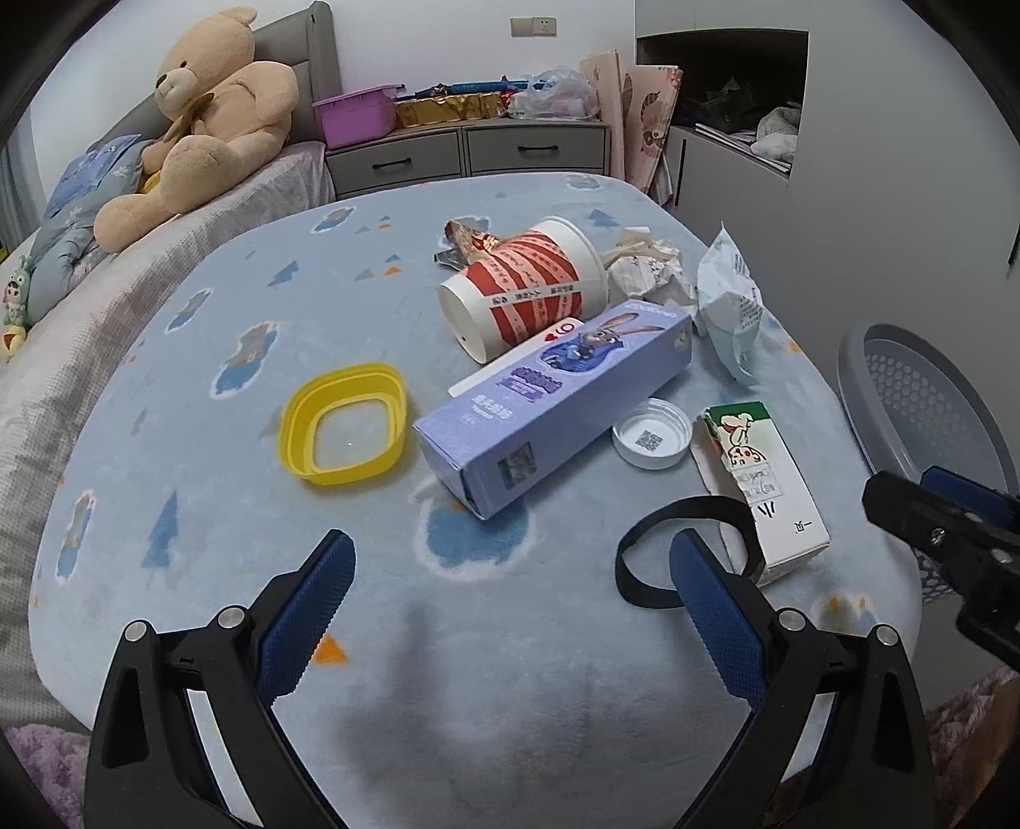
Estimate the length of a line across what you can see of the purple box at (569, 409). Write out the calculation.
Physical size ~ 5.0 cm
Endpoints: (536, 352), (589, 442)
Apparent size = sqrt((589 - 536)**2 + (442 - 352)**2) = 104 px
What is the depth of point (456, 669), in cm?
12.9
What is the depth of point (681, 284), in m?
0.230
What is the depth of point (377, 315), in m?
0.271
